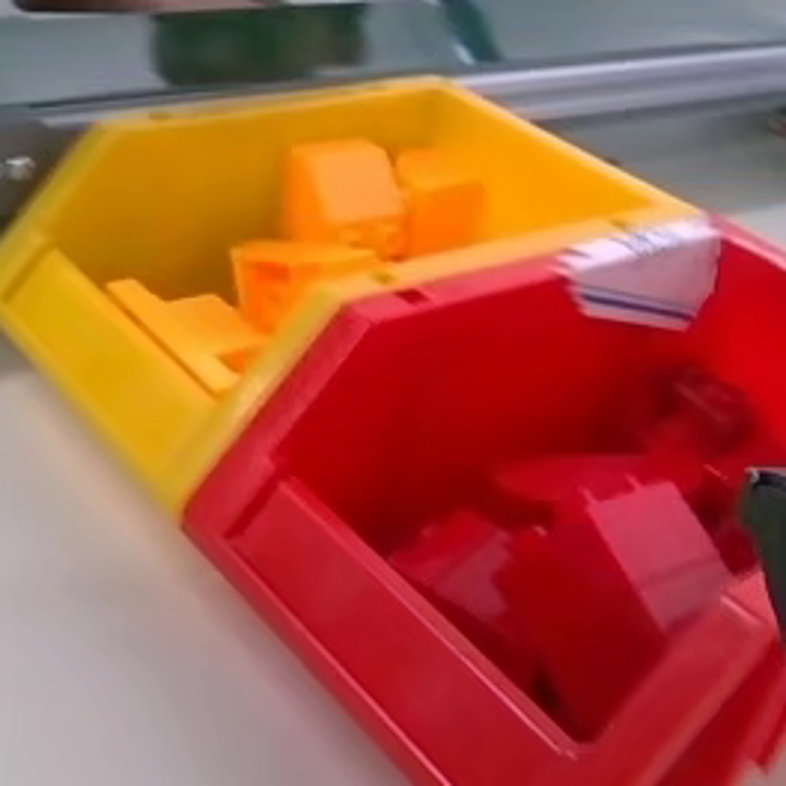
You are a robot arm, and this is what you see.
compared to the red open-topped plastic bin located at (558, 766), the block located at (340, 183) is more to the left in this shot.
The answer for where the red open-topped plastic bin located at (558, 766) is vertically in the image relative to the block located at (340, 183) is down.
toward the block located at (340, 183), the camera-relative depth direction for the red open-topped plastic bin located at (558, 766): farther
